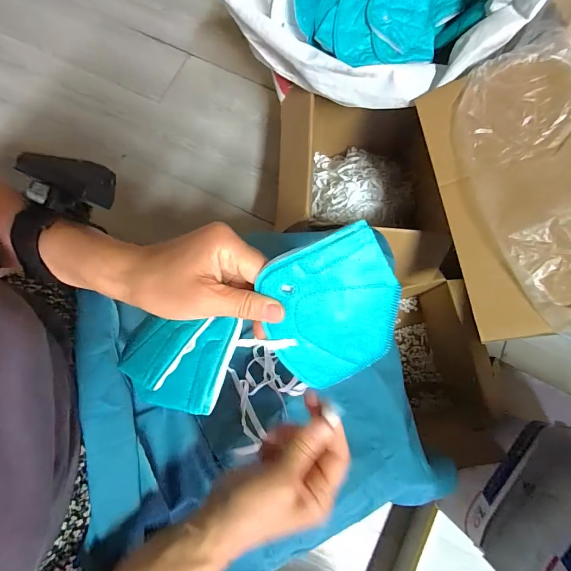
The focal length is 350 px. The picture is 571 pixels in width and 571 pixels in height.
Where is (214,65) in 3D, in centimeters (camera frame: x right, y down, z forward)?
(-21.9, -68.2, 109.7)

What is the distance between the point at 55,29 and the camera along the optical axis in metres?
1.085

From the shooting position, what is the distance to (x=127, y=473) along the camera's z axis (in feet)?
1.035

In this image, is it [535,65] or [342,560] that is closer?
[535,65]

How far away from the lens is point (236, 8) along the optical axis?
2.029 feet

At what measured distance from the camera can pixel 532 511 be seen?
1.825 ft

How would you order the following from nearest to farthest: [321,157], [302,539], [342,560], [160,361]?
[160,361]
[302,539]
[342,560]
[321,157]

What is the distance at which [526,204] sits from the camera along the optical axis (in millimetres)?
472

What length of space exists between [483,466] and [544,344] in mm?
473

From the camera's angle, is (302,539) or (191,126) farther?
(191,126)

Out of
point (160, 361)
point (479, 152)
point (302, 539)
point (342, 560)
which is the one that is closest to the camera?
point (160, 361)

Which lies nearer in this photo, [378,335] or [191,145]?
[378,335]

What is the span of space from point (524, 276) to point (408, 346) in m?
0.487

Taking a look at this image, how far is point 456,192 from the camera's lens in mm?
523

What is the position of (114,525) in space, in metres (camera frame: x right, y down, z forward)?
(-0.150, 0.211, 0.311)

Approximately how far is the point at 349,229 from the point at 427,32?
1.885 ft

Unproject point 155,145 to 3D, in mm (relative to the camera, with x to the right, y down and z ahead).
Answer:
(-379, -408, 1032)

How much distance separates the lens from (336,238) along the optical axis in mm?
234

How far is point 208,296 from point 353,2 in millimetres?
650

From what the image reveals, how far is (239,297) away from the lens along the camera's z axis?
0.841ft

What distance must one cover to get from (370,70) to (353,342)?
0.508 metres

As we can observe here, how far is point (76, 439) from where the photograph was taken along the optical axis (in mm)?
315

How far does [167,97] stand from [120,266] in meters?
1.017
